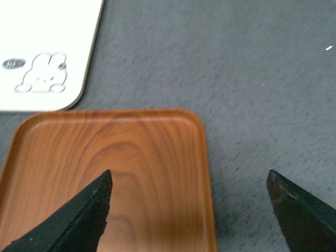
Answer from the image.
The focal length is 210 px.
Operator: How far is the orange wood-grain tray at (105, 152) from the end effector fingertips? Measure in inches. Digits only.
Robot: 6.2
